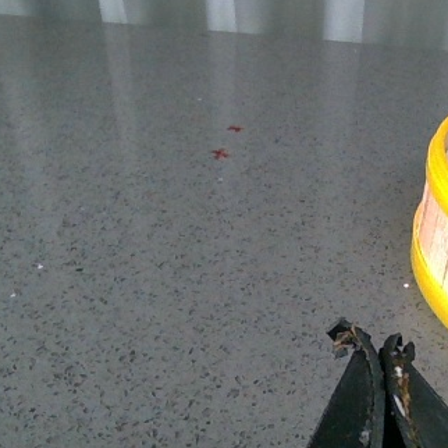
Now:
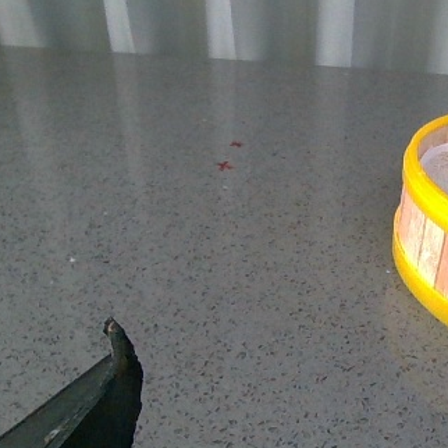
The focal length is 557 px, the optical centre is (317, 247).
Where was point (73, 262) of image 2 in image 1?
[40, 269]
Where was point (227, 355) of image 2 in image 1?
[216, 393]
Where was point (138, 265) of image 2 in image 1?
[116, 273]
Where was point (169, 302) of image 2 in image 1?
[149, 322]
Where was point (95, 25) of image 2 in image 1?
out of view
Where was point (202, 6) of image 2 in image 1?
out of view
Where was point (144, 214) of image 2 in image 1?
[126, 211]
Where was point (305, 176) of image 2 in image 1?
[310, 166]
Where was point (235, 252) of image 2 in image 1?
[230, 259]
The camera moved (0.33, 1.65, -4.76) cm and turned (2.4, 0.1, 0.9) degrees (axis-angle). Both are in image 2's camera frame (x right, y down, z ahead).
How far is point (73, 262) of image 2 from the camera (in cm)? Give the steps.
Same point in image 1: (40, 269)
Lens distortion: small
Without the rotation = (40, 269) rotated by (-2.4, -0.1, -0.9) degrees = (39, 297)
Parallax in y = 297 − 262 = 35 px
Pixels from centre = 297 − 247 = 50 px
Depth = (focal length × move down − pixels from centre × move ahead) / parallax = (557 × 1.65 − 50 × (-4.76)) / 35 = (919.05 − (-238)) / 35 = 1157.05 / 35 = 33.1 cm
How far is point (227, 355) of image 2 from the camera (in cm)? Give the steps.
Same point in image 1: (216, 393)
Lens distortion: small
Without the rotation = (216, 393) rotated by (-2.4, -0.1, -0.9) degrees = (216, 420)
Parallax in y = 420 − 355 = 65 px
Pixels from centre = 420 − 247 = 173 px
Depth = (focal length × move down − pixels from centre × move ahead) / parallax = (557 × 1.65 − 173 × (-4.76)) / 65 = (919.05 − (-823.48)) / 65 = 1742.53 / 65 = 26.8 cm
